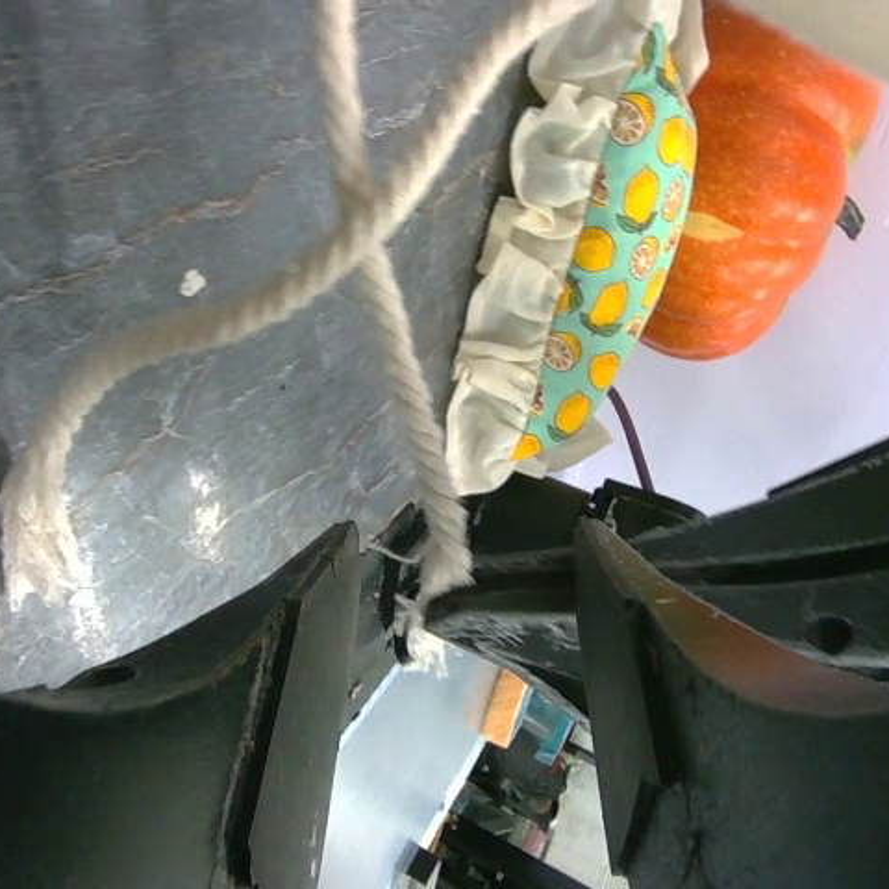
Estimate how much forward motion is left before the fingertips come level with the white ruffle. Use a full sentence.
The white ruffle lies ahead of the gripper tips, along the gripper axis, by 21.2 cm.
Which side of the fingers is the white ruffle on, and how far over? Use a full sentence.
Measured sideways from the fingers, the position of the white ruffle is 4.5 cm to the right.
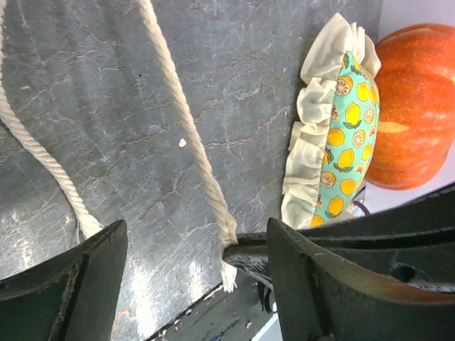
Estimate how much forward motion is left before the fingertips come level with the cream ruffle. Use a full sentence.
The cream ruffle lies ahead of the gripper tips, along the gripper axis, by 24.5 cm.
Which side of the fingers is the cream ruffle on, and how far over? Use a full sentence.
Measured sideways from the fingers, the position of the cream ruffle is 14.6 cm to the right.
